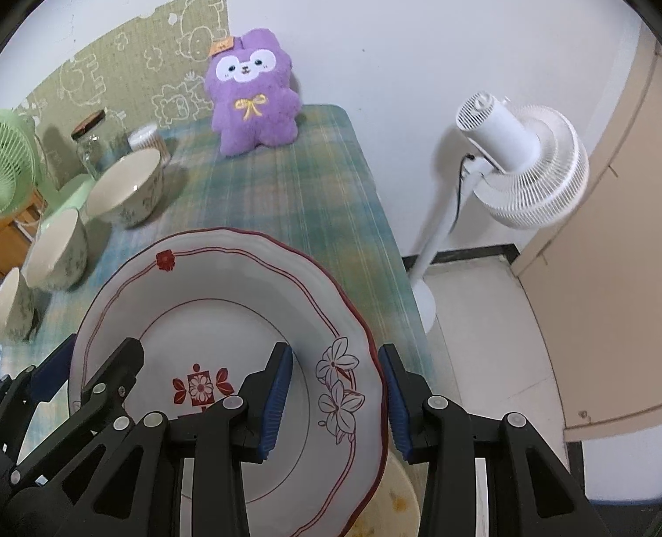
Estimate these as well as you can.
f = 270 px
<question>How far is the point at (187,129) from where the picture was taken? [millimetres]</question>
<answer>Roughly 411 mm</answer>
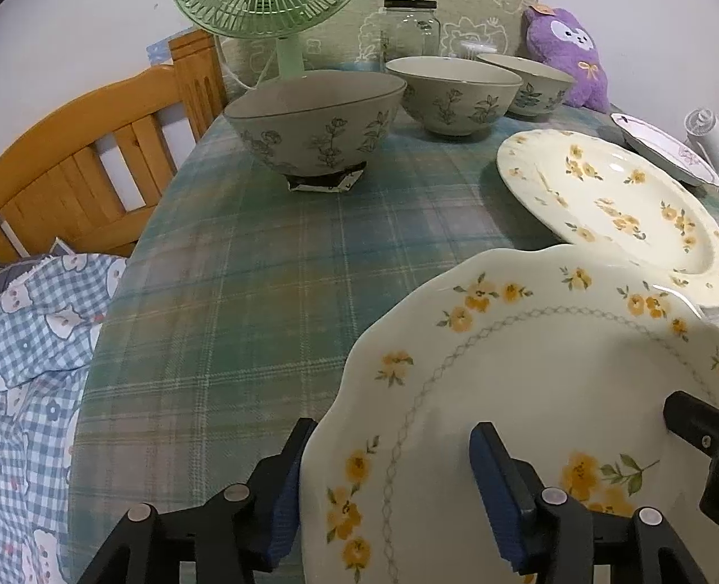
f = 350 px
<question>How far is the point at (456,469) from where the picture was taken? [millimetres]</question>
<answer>Roughly 107 mm</answer>
